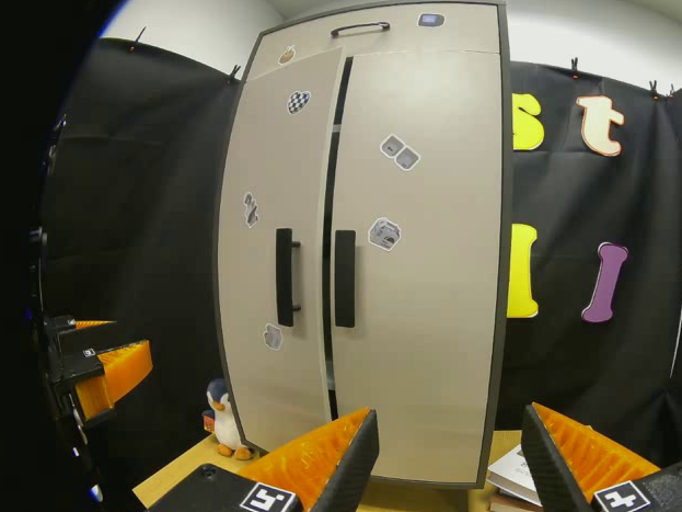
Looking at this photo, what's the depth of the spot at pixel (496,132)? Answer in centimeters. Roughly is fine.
42 cm
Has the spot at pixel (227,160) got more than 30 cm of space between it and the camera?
yep
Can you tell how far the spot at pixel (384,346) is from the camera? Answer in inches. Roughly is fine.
18 in
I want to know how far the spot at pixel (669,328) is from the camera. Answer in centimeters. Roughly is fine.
73 cm
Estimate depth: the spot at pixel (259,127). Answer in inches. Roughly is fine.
22 in
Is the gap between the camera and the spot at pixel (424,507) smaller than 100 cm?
yep
